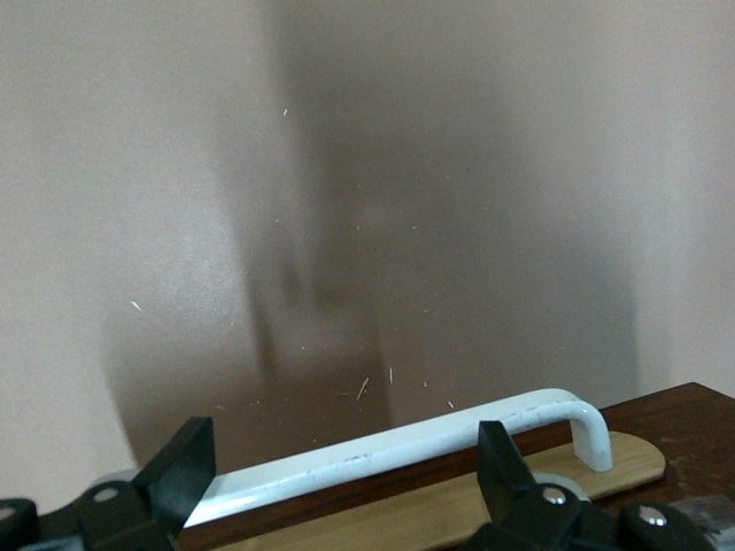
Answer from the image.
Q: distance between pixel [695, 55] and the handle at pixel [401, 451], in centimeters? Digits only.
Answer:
33.5
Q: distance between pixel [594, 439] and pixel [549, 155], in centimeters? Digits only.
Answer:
19.3
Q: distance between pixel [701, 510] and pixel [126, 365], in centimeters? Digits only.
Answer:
29.3
